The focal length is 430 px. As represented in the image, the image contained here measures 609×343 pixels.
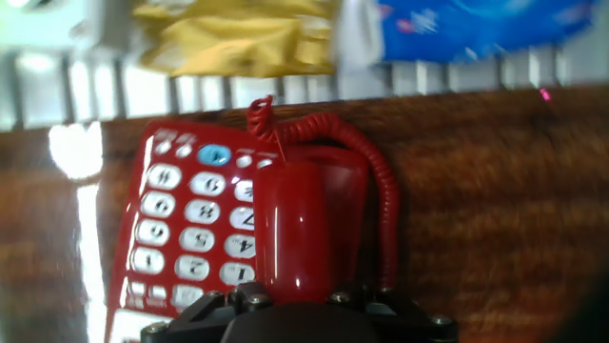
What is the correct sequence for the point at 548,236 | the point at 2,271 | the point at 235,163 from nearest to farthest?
the point at 235,163, the point at 548,236, the point at 2,271

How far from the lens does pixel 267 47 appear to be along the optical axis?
0.28 metres

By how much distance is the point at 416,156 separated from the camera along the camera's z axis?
31.8cm

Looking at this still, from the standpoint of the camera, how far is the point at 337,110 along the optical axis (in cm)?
31.6

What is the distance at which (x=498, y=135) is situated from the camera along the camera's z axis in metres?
0.31

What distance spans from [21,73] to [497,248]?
38.1 centimetres

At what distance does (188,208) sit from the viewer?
29.3 centimetres

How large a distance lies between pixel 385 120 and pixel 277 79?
0.281 feet

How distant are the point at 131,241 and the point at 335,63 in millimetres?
183

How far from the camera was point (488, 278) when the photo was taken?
328mm

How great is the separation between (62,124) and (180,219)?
0.13m

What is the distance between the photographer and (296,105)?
12.52 inches

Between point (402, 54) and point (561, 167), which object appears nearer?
point (402, 54)

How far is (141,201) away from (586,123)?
1.047ft

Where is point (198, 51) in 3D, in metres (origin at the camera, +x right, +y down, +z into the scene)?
(-0.073, -0.077, 0.289)

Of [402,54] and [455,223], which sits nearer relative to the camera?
[402,54]

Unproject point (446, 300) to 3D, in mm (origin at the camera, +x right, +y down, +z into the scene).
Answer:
(107, 102, 331)

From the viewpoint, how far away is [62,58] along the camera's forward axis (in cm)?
32.2

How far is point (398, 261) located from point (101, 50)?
0.25 m

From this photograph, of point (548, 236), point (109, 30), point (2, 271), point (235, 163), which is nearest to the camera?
point (109, 30)

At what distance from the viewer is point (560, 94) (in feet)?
1.01

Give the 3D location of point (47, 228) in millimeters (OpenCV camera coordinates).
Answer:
(-203, 47, 338)

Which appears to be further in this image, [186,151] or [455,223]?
[455,223]
